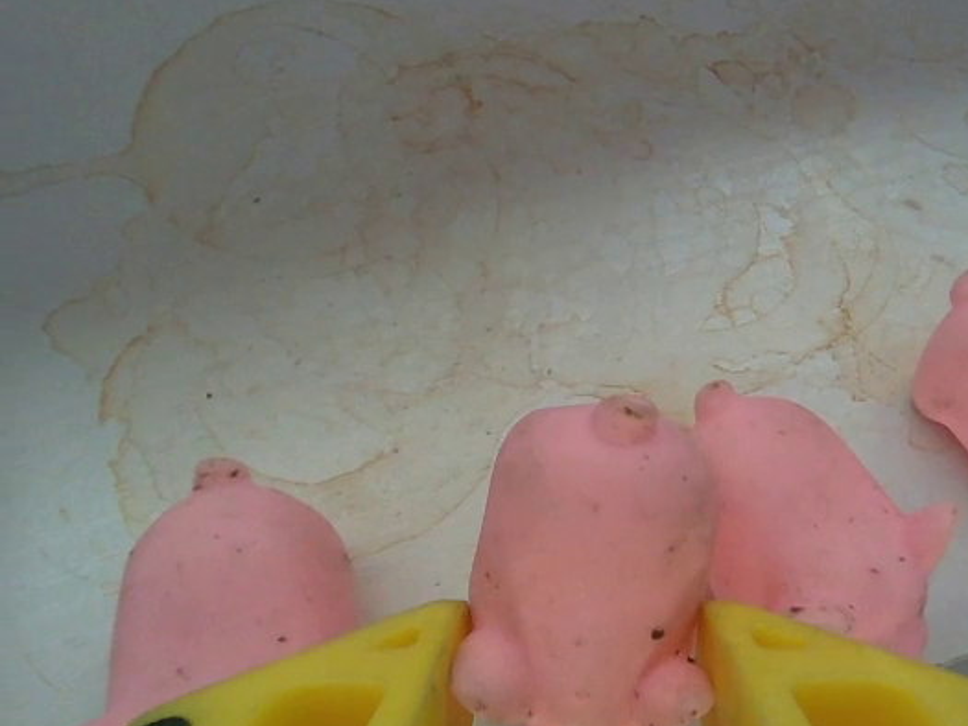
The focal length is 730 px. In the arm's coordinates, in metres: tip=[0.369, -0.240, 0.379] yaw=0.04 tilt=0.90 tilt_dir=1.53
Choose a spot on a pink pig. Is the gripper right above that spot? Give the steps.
Pink pig: pixel (590, 531)
Going straight down, the gripper lands at: (585, 641)
Offset right in the picture ≈ -0.002 m
Offset up in the picture ≈ 0.010 m
Picture right, in the arm's axes = (cos(yaw), sin(yaw)) = (cos(0.04), sin(0.04)) = (0.999, 0.040)
Picture up, in the arm's axes = (-sin(yaw), cos(yaw)) = (-0.040, 0.999)
Move = offset right × picture right + offset up × picture up = -0.002 × (0.999, 0.040) + 0.010 × (-0.040, 0.999) = (-0.002, 0.010) m
New position = tip + move = (0.369, -0.240) + (-0.002, 0.010) = (0.367, -0.230) m
Length of the move = √((-0.002)² + 0.010²) = 0.010 m
Lined up (within 0.02 m)? 0.010 < 0.02, so yes
